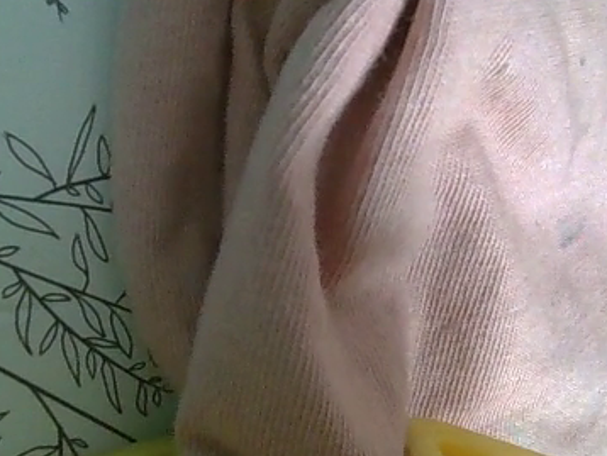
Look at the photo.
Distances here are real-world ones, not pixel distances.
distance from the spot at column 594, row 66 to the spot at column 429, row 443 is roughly 0.07m
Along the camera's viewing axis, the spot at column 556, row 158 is 0.12m out.
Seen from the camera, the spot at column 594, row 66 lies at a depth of 0.12m.
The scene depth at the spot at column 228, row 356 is 0.07m.
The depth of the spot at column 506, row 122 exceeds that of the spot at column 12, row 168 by 0.03m.
